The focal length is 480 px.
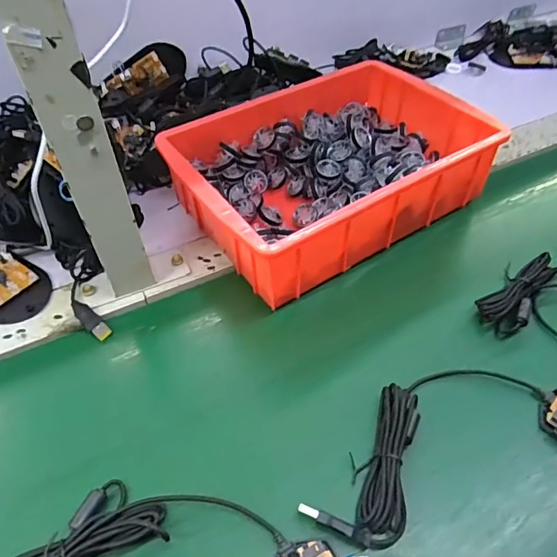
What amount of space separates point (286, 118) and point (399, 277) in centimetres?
21.7

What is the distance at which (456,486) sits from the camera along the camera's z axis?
326mm

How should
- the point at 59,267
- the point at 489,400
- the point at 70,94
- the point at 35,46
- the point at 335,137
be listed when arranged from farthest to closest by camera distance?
the point at 335,137, the point at 59,267, the point at 489,400, the point at 70,94, the point at 35,46

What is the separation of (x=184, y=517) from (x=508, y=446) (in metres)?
0.233

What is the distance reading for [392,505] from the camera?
0.306 m

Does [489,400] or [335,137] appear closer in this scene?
[489,400]

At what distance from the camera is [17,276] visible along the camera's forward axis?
0.440 m

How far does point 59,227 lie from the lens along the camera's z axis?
44.5 cm

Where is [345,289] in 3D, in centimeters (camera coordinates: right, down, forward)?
(6.3, 1.1, 45.2)

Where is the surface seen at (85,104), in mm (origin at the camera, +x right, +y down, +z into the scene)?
(-122, -110, 302)

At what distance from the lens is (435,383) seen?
0.377 meters

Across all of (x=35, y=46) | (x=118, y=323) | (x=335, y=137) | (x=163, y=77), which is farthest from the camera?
(x=163, y=77)

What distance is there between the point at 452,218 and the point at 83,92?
0.384 meters

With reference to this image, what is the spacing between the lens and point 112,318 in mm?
419

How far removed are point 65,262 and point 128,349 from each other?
120 mm

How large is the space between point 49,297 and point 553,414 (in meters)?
0.426

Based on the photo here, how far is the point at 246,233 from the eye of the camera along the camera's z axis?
0.371 m

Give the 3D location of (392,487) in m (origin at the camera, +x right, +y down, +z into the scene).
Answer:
(0.074, 0.136, 0.311)

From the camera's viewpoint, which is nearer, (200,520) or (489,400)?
(200,520)

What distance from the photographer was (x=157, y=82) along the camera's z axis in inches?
23.05

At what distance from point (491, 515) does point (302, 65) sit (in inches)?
21.16

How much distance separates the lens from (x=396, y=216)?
0.437 m

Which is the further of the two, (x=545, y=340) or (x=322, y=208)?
(x=322, y=208)
